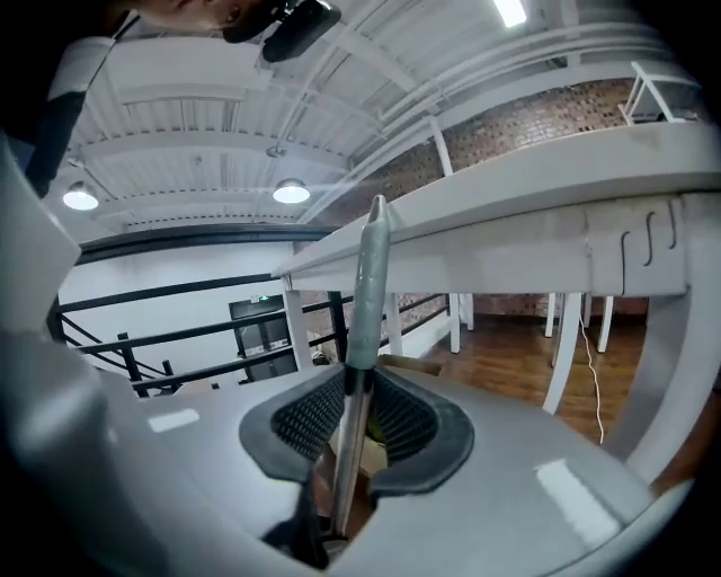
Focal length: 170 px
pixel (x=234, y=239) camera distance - 0.555 m
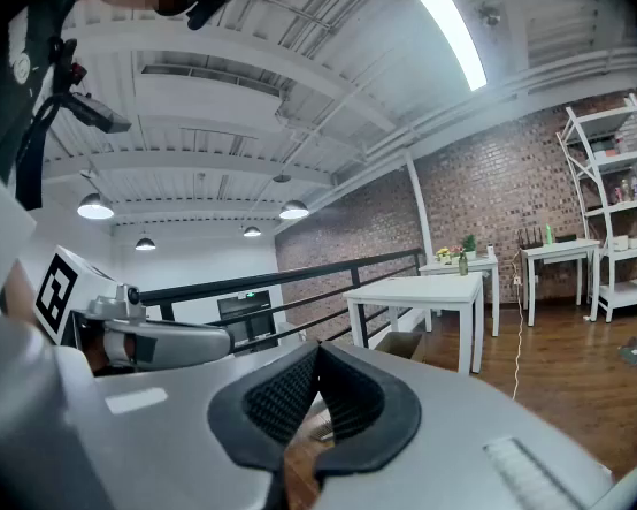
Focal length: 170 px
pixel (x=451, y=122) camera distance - 1.480 m
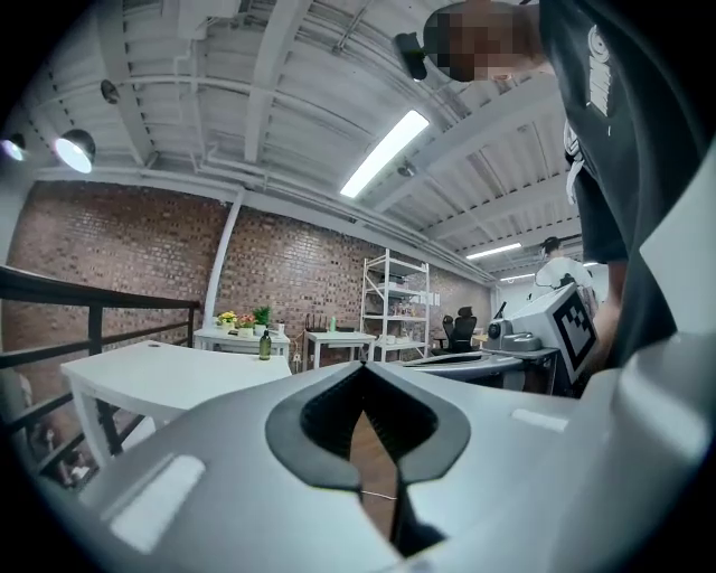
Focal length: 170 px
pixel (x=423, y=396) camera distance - 0.067 m
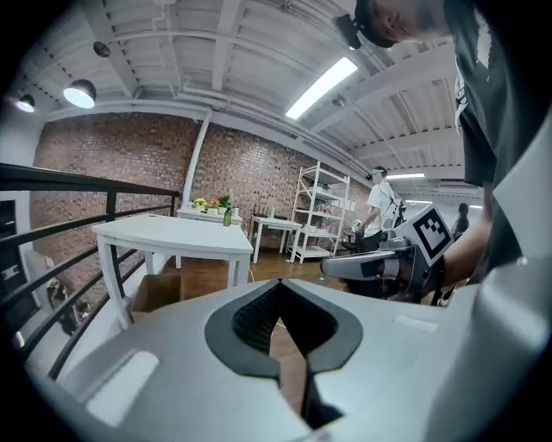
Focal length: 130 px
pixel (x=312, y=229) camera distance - 2.258 m
